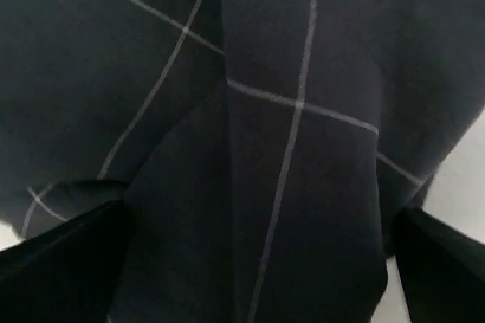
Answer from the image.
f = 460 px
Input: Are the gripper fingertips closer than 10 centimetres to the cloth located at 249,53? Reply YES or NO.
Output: YES
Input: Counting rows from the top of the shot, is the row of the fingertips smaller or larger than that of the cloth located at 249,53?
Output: larger
